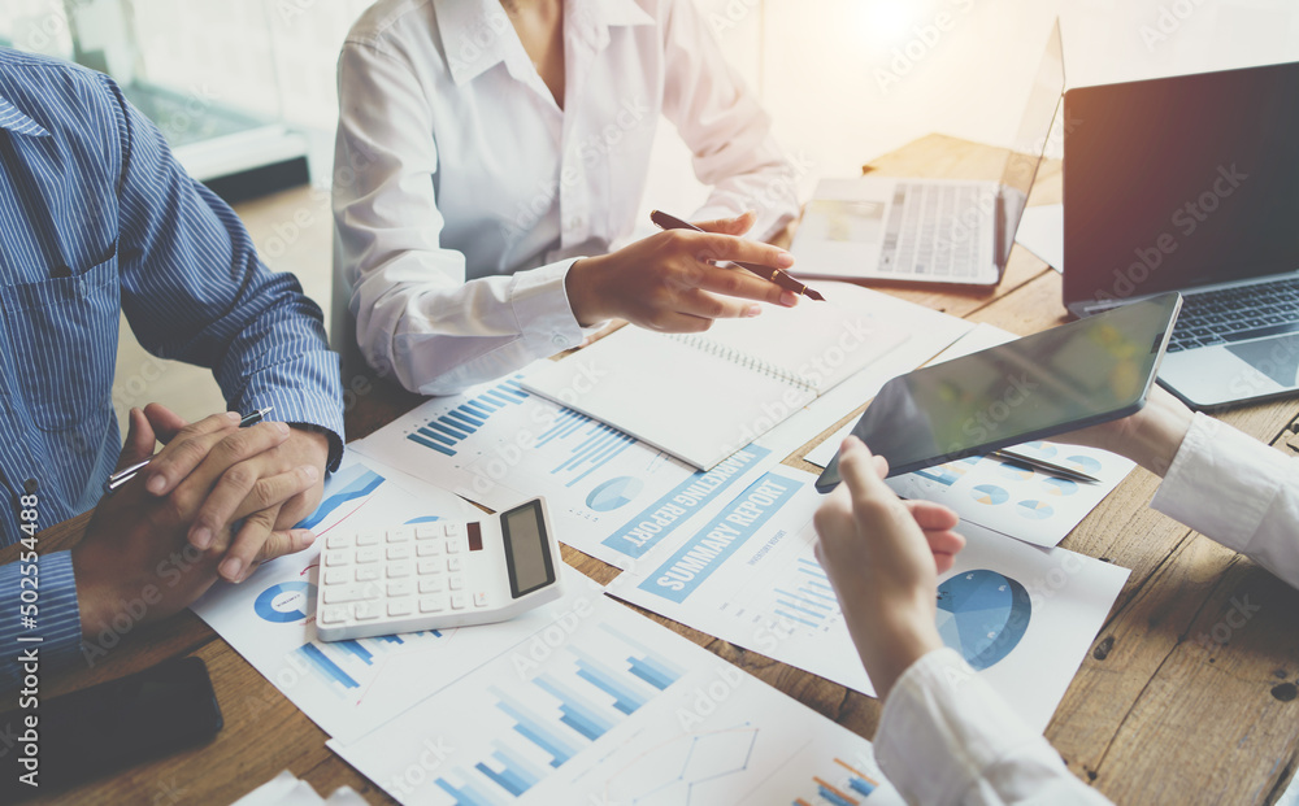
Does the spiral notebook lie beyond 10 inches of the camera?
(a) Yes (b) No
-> a
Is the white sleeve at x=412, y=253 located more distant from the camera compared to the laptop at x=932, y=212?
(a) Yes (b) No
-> b
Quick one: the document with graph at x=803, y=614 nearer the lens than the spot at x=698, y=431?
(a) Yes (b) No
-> a
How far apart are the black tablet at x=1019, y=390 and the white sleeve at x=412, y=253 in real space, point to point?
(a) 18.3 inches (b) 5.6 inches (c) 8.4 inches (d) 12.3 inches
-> a
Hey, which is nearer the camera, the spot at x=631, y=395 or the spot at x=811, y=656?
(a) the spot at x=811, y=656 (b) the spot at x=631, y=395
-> a
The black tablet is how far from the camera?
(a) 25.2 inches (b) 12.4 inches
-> a
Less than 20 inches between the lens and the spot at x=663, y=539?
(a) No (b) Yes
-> a
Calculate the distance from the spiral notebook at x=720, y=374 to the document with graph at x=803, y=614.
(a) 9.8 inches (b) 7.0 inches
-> a
